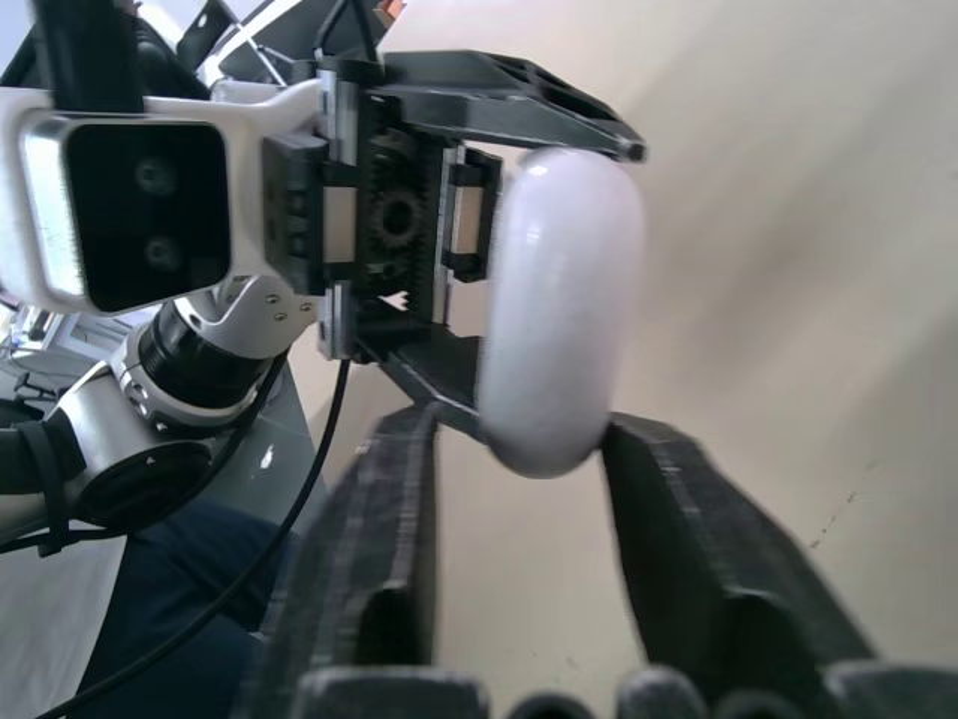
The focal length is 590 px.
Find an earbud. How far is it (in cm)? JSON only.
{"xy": [571, 223], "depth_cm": 7.8}
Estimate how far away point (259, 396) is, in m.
0.32
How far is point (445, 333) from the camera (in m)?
0.16
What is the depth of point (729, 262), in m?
0.21
